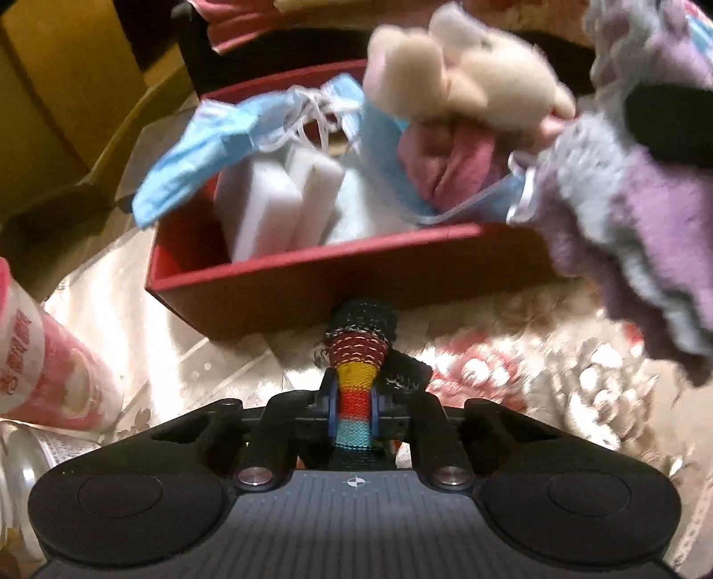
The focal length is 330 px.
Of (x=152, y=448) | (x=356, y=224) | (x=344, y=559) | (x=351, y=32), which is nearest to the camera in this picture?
(x=344, y=559)

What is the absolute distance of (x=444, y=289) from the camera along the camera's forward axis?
18.0 cm

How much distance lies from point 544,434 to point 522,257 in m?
0.11

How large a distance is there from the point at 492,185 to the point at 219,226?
0.17m

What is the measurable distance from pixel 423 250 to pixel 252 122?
102 mm

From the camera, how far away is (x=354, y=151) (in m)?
0.18

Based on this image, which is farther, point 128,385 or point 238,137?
point 128,385

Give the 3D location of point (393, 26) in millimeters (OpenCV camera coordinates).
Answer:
(44, -325, 293)

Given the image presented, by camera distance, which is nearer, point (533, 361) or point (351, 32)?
point (533, 361)

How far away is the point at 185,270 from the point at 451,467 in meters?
0.16

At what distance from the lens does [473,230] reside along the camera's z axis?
136mm

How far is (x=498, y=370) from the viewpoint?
17.9cm

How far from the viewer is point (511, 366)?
0.586 feet

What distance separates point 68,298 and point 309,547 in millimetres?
298

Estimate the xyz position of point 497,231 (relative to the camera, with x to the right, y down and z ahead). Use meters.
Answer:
(0.063, -0.031, 0.136)

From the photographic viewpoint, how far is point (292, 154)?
15.7cm

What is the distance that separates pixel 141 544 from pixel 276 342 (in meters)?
0.16

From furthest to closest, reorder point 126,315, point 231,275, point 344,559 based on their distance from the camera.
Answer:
point 126,315 → point 231,275 → point 344,559

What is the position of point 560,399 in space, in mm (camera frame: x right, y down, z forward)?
(124, 60, 167)

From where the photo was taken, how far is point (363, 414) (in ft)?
0.38

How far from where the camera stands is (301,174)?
0.15m

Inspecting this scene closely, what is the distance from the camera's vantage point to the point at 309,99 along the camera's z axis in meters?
0.15

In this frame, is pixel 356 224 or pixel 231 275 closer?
pixel 231 275
